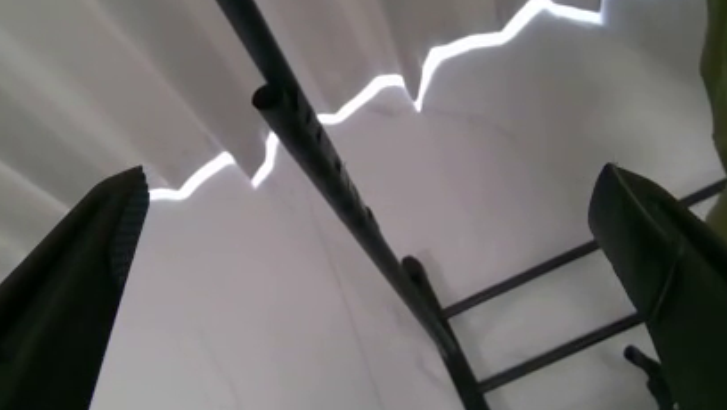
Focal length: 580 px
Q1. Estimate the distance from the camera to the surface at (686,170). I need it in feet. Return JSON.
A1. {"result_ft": 3.6}

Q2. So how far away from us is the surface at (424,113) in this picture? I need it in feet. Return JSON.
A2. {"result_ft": 4.3}

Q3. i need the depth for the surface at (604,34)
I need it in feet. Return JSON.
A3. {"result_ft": 4.2}

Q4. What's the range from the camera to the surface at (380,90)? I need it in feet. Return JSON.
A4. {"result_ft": 4.5}

